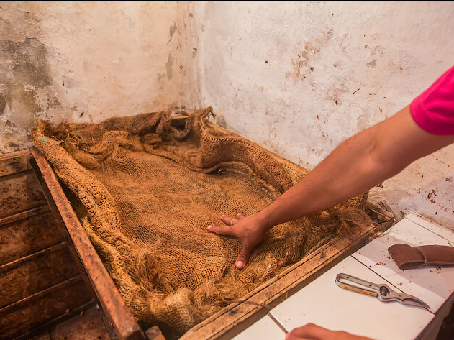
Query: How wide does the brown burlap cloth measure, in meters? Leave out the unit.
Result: 0.862
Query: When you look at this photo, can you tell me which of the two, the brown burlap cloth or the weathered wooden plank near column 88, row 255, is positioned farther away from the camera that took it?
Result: brown burlap cloth
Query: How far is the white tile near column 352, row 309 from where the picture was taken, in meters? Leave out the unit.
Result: 0.635
